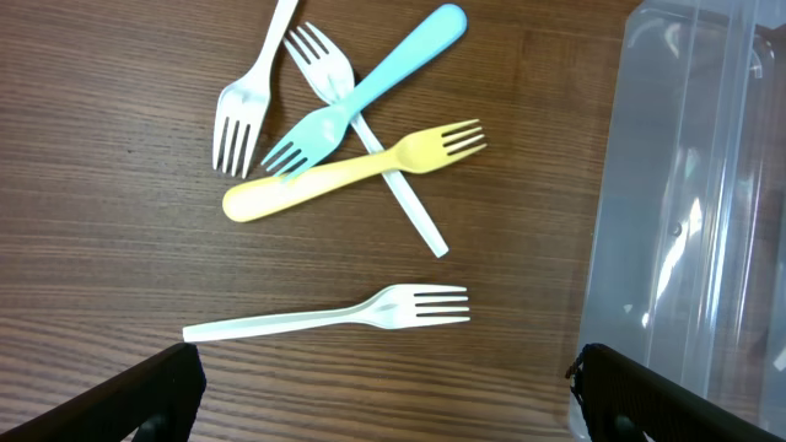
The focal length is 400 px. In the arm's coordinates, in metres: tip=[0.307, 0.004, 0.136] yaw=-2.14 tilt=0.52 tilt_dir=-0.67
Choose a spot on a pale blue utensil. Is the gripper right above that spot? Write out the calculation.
Pale blue utensil: at (312, 140)
Spot straight below the gripper: (377, 292)
Gap right in the image ≈ -0.040 m
Gap up in the image ≈ 0.088 m
Image right, in the arm's axes = (cos(yaw), sin(yaw)) = (cos(-2.14), sin(-2.14)) = (-0.539, -0.842)
Image up, in the arm's axes = (-sin(yaw), cos(yaw)) = (0.842, -0.539)
Move = gap right · image right + gap up · image up = -0.040 · (-0.539, -0.842) + 0.088 · (0.842, -0.539) = (0.096, -0.014) m
Target = tip + move = (0.307, 0.004) + (0.096, -0.014) = (0.403, -0.010) m
Distance to move = √(0.096² + (-0.014)²) = 0.097 m
Lined up (within 0.02 m)? 0.097 ≥ 0.02, so no
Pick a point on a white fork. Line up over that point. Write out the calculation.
White fork: at (391, 312)
Spot straight below the gripper: (377, 292)
Gap right in the image ≈ 0.008 m
Gap up in the image ≈ -0.013 m
Image right, in the arm's axes = (cos(yaw), sin(yaw)) = (cos(-2.14), sin(-2.14)) = (-0.539, -0.842)
Image up, in the arm's axes = (-sin(yaw), cos(yaw)) = (0.842, -0.539)
Move = gap right · image right + gap up · image up = 0.008 · (-0.539, -0.842) + (-0.013) · (0.842, -0.539) = (-0.015, 0.000) m
Target = tip + move = (0.307, 0.004) + (-0.015, 0.000) = (0.292, 0.004) m
Distance to move = √((-0.015)² + 0.000²) = 0.015 m
Already lined up (within 0.02 m)? 0.015 < 0.02, so yes
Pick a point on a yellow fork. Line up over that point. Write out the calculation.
Yellow fork: at (419, 155)
Spot straight below the gripper: (377, 292)
Gap right in the image ≈ 0.023 m
Gap up in the image ≈ 0.083 m
Image right, in the arm's axes = (cos(yaw), sin(yaw)) = (cos(-2.14), sin(-2.14)) = (-0.539, -0.842)
Image up, in the arm's axes = (-sin(yaw), cos(yaw)) = (0.842, -0.539)
Move = gap right · image right + gap up · image up = 0.023 · (-0.539, -0.842) + 0.083 · (0.842, -0.539) = (0.057, -0.064) m
Target = tip + move = (0.307, 0.004) + (0.057, -0.064) = (0.364, -0.060) m
Distance to move = √(0.057² + (-0.064)²) = 0.086 m
Already lined up (within 0.02 m)? 0.086 ≥ 0.02, so no
